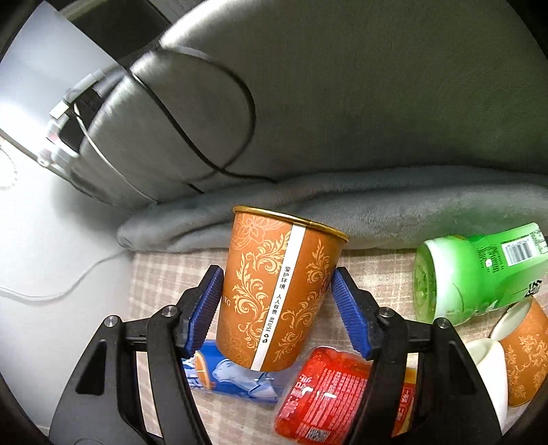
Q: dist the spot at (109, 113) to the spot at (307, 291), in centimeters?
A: About 18.7 cm.
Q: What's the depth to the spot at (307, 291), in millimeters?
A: Approximately 100 mm.
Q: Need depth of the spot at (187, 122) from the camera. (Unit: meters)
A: Approximately 0.118 m.
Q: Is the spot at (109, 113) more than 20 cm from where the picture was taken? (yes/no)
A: no
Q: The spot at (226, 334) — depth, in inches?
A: I'd estimate 4.0 in.
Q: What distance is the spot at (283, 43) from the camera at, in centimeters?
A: Its depth is about 6.6 cm.
